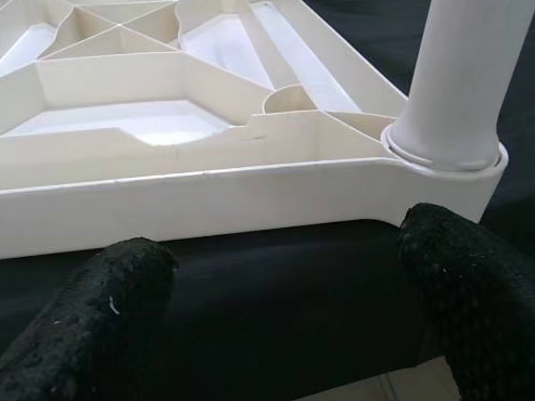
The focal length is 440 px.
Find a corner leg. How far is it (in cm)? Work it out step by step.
Position in the image: (465, 70)
Edges: (421, 42), (515, 67)
Size in pixels = √((515 − 421)² + (67 − 42)²) = 97 px
True size ≈ 3.3 cm
Depth = focal length × true size ÷ size in pixels = 440 × 3.3 ÷ 97 = 15.0 cm
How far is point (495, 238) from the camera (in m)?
0.080
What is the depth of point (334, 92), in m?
0.296
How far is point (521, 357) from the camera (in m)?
0.061
